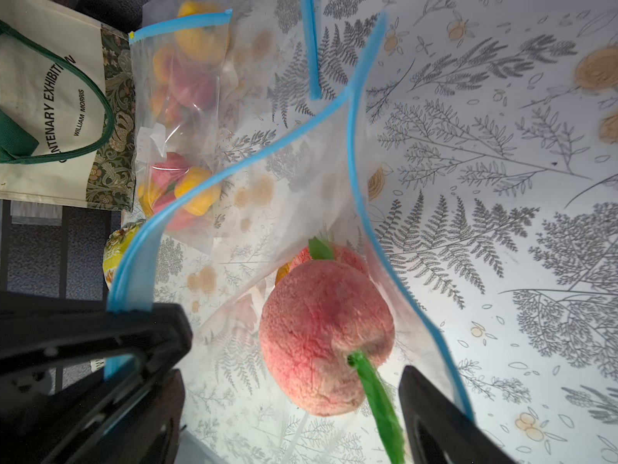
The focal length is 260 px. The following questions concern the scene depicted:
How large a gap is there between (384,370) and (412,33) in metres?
0.30

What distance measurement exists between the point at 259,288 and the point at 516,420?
0.27 meters

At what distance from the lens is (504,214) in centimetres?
21.7

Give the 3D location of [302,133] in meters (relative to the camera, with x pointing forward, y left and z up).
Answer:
(0.313, 0.008, 0.110)

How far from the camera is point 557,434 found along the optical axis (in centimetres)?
19.6

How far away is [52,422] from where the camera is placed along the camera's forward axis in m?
0.07

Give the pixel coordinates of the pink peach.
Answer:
(324,346)

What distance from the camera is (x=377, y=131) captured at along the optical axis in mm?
273

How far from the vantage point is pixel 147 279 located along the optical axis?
0.247 ft

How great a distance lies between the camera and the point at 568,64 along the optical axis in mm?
202

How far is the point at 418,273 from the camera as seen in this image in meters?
0.25

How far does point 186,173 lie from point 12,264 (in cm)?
45.9

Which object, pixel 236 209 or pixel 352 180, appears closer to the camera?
pixel 352 180

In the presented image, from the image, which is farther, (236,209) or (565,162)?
(236,209)

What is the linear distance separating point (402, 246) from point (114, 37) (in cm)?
63.7

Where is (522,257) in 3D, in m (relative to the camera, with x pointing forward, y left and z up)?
(0.210, -0.161, -0.018)

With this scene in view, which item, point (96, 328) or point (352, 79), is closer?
point (96, 328)

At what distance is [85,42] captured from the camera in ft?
1.45
